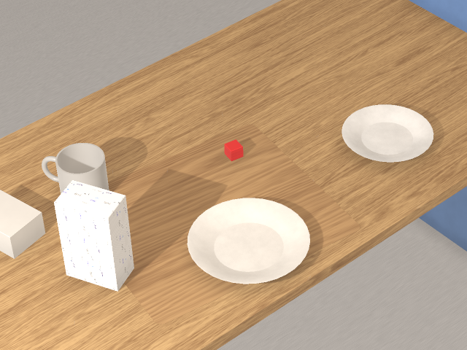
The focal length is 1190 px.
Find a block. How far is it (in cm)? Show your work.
Position in the image: (233, 150)
Edge pixels: (224, 153), (242, 146)
Span in pixels = √((242 - 224)² + (153 - 146)²) = 19 px
Actual span ≈ 3.7 cm
Depth = focal length × actual span / span in pixels = 1190 × 3.7 / 19 = 231.7 cm
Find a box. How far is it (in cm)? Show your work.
Position in the image: (95, 235)
Edge pixels: (60, 239), (129, 231)
Span in pixels = √((129 - 60)² + (239 - 231)²) = 69 px
Actual span ≈ 11.7 cm
Depth = focal length × actual span / span in pixels = 1190 × 11.7 / 69 = 201.8 cm
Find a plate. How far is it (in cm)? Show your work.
Position in the image: (387, 133)
Edge pixels: (342, 133), (433, 133)
Span in pixels = 433 - 342 = 91 px
Actual span ≈ 17.4 cm
Depth = focal length × actual span / span in pixels = 1190 × 17.4 / 91 = 227.5 cm
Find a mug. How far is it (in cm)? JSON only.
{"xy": [79, 164], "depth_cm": 223.5}
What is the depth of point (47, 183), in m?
2.252
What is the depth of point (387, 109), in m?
2.368
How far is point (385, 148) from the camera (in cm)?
229.6
